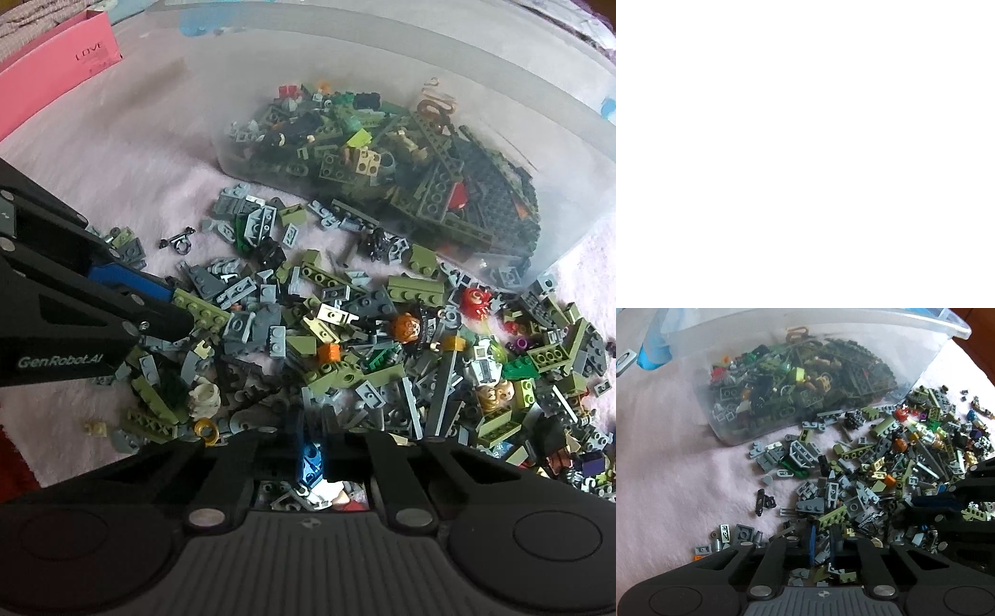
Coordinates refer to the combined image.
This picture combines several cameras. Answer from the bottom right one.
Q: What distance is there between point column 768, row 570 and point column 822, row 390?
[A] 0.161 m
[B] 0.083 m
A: A
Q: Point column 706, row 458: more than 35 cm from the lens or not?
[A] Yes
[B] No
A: B
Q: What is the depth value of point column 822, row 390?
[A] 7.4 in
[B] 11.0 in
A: A
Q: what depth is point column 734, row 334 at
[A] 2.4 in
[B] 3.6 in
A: B
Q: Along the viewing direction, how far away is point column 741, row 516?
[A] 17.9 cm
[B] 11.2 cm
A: A
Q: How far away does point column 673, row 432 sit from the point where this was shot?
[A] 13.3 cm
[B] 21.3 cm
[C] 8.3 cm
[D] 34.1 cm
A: B
